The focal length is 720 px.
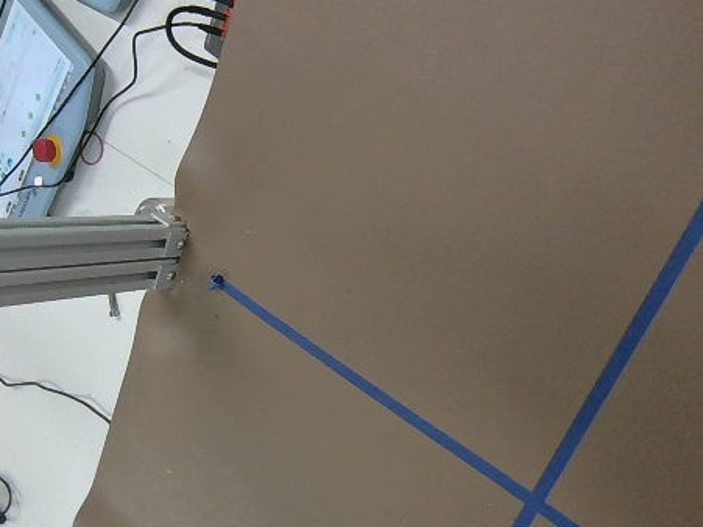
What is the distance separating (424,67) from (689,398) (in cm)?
28.1

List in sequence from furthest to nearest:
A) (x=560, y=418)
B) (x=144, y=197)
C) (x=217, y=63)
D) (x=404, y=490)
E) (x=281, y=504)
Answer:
(x=144, y=197)
(x=217, y=63)
(x=281, y=504)
(x=404, y=490)
(x=560, y=418)

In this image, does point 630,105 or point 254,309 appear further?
point 254,309

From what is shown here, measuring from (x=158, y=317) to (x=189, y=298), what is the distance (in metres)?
0.049

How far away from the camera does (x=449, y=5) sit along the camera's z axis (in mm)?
510

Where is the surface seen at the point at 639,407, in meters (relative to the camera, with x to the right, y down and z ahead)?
(0.181, 0.091, 0.458)

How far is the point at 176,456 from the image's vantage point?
0.695 meters

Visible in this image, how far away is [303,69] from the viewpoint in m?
0.581

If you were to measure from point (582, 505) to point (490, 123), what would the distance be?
0.867 ft

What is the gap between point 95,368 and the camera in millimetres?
922

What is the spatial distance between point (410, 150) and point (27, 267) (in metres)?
0.300

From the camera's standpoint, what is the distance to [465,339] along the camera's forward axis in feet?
1.705

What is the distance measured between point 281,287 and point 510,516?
0.255 metres

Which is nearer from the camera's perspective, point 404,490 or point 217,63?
point 404,490

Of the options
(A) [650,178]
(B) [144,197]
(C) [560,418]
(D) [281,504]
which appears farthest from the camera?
(B) [144,197]

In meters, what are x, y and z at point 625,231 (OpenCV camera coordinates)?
(0.170, -0.019, 0.457)

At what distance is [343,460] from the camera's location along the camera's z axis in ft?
1.920

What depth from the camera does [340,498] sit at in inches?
23.22

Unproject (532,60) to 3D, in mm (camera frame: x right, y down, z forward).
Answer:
(117, -132, 482)

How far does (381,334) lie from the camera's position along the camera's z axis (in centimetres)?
55.8

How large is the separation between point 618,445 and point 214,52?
0.525 metres

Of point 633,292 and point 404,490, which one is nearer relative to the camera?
point 633,292

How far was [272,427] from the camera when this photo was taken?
62.5cm
